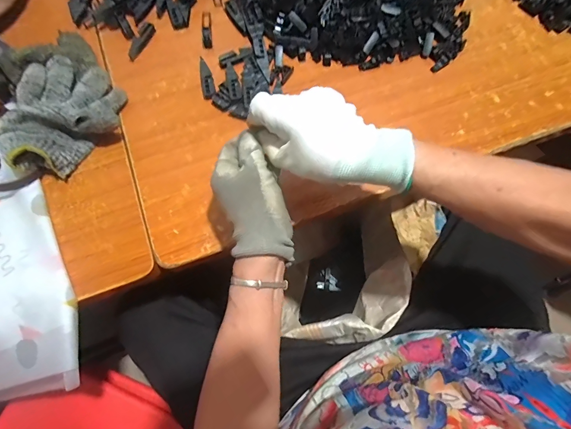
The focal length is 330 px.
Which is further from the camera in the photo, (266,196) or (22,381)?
(22,381)

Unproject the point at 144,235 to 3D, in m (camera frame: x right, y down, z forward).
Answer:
(-0.169, 0.026, 0.388)

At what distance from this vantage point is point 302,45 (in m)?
0.473

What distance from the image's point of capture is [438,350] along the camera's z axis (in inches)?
13.39

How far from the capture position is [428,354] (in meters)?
0.345

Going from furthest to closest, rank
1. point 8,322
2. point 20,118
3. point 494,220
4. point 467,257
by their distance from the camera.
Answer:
point 467,257, point 20,118, point 8,322, point 494,220

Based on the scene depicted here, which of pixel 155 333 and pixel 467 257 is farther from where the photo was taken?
pixel 467 257

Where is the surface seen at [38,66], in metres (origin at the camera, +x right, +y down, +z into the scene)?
(-0.309, -0.184, 0.406)

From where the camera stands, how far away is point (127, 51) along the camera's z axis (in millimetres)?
471

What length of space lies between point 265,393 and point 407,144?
0.251m

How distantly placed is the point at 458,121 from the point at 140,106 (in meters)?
0.429

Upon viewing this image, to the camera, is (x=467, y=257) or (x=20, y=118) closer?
(x=20, y=118)

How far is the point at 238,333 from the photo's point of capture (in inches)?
11.50

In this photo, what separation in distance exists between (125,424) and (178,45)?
56.6cm

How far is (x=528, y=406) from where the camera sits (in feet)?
0.715

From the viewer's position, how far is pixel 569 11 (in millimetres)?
488

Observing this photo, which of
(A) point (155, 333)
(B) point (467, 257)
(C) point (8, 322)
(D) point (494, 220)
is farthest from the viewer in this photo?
(B) point (467, 257)

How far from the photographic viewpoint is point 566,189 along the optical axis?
0.262 metres

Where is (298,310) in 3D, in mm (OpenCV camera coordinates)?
(30, 226, 768)

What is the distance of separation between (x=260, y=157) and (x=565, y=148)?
0.776 meters

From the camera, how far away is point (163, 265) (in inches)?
14.80

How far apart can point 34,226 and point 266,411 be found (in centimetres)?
33.5

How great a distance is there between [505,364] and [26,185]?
0.534 m
